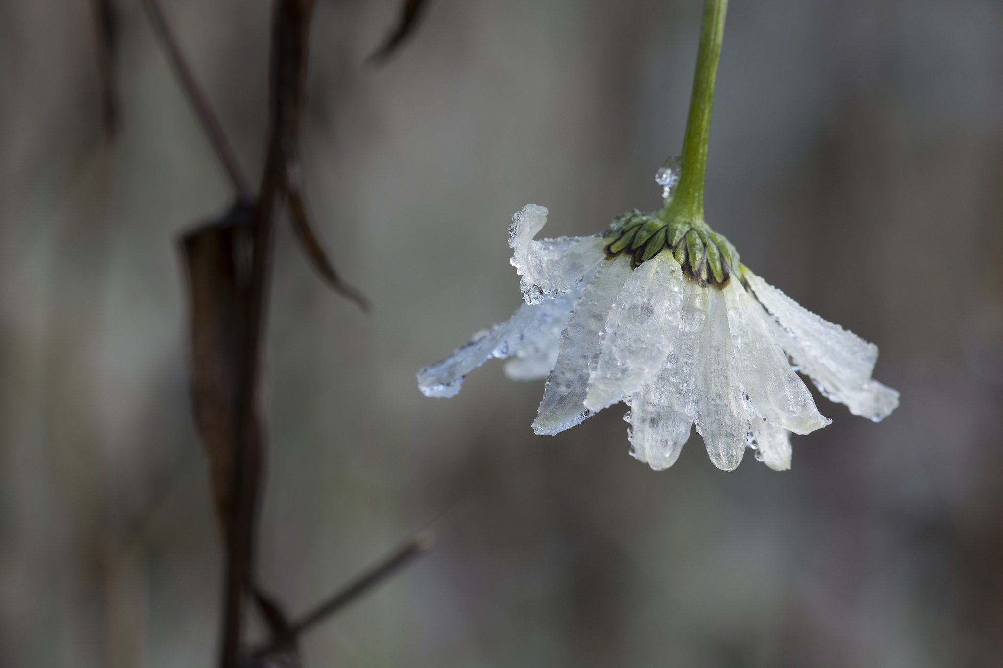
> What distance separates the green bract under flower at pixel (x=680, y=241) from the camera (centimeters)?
7.1 centimeters.
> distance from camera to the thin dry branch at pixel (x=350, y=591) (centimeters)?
7.9 centimeters.
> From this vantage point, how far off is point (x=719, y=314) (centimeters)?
6.9 centimeters.
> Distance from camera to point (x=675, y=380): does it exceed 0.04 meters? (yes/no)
Yes.
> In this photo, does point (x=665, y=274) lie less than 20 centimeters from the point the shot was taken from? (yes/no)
Yes.
